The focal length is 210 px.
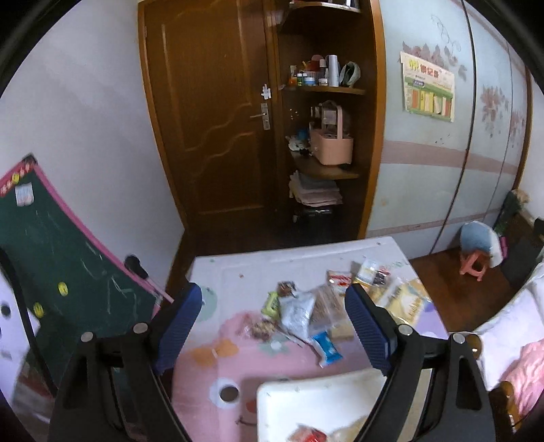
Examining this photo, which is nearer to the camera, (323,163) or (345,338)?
(345,338)

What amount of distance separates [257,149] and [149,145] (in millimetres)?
764

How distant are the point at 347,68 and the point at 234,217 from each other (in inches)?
54.24

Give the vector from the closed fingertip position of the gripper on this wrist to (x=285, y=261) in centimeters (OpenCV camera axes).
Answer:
(4.3, 5.5, 46.5)

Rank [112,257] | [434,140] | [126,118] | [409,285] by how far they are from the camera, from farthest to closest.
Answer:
1. [126,118]
2. [434,140]
3. [112,257]
4. [409,285]

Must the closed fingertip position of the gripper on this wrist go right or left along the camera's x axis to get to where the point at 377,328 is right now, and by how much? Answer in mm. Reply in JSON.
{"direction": "right", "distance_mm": 45}

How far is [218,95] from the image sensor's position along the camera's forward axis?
3.701 feet

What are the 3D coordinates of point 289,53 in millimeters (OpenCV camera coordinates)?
(116, -1112, 965)

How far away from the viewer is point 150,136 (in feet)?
3.79

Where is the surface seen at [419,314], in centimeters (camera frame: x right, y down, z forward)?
(35.2, 19.9, 37.3)

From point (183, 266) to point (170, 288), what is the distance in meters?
0.24

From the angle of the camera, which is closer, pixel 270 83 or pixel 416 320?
pixel 416 320

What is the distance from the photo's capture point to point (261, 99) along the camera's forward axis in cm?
117.0

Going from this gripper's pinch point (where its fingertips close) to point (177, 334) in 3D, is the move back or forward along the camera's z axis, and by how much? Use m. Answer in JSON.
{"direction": "back", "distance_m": 0.052}

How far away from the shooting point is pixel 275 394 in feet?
1.03

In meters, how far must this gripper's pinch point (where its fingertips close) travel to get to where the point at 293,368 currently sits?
0.34

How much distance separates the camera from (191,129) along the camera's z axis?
1254 millimetres

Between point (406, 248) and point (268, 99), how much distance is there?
138.5cm

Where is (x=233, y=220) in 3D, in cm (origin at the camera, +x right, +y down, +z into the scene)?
(-31.6, -8.1, 175.5)

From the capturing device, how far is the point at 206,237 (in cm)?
174.8

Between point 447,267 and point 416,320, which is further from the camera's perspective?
point 447,267

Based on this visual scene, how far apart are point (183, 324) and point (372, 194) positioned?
102.5 centimetres

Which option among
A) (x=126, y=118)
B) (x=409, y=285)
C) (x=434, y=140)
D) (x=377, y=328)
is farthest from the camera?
(x=126, y=118)

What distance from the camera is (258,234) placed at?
1.74 metres

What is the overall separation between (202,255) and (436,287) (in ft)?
5.92

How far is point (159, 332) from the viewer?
6.8cm

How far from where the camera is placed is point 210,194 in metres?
1.59
